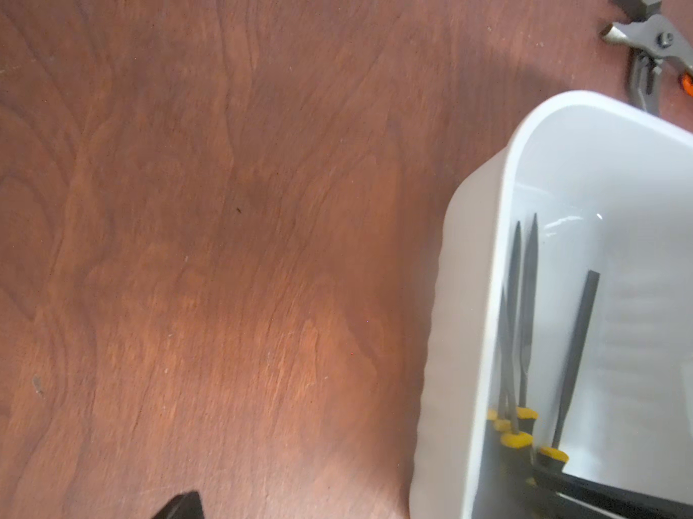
Q1. left or right to line up w/ the white storage box at (634, 194)?
A1. Right.

Q2. What is the up/down distance the TCP must travel in the tool frame to align with the white storage box at (634, 194)?
A2. Up 4.9 cm.

Q3. What's the distance from my viewpoint to the white storage box at (634, 194)?
A3. 22.0 cm.

